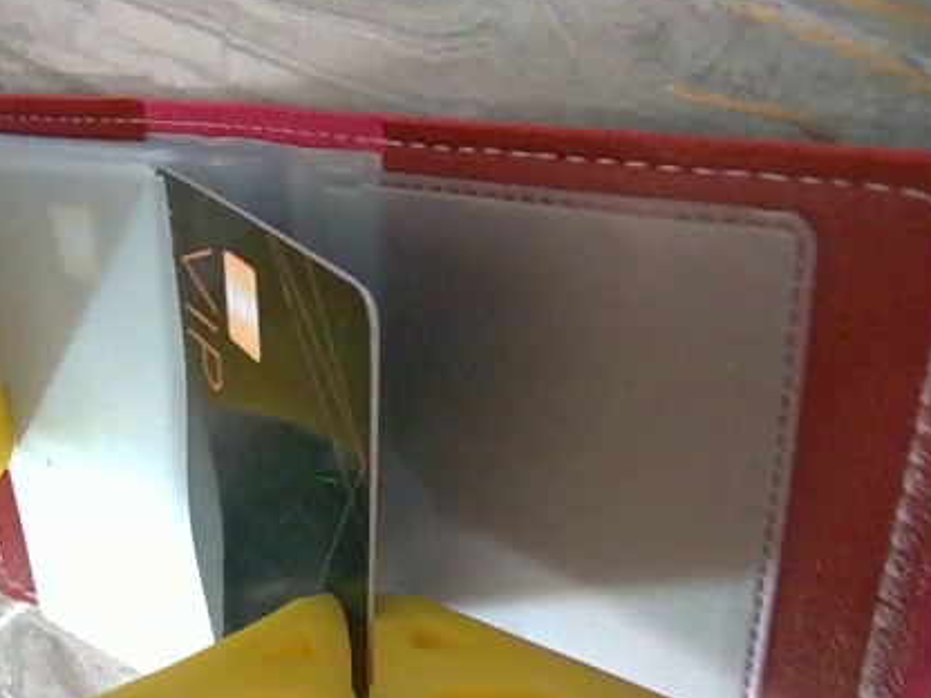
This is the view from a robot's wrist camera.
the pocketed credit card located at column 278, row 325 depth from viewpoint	99 millimetres
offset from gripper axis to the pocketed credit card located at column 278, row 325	left: 10 millimetres, up: 28 millimetres
